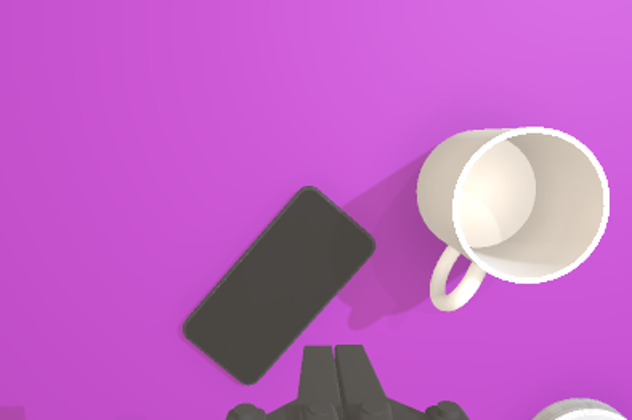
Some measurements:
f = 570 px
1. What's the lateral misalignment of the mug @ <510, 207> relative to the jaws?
right by 5.6 in
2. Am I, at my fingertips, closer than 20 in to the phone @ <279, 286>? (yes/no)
yes
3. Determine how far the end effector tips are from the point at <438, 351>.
11.2 in
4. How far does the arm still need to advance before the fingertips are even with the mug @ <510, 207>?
9.8 in
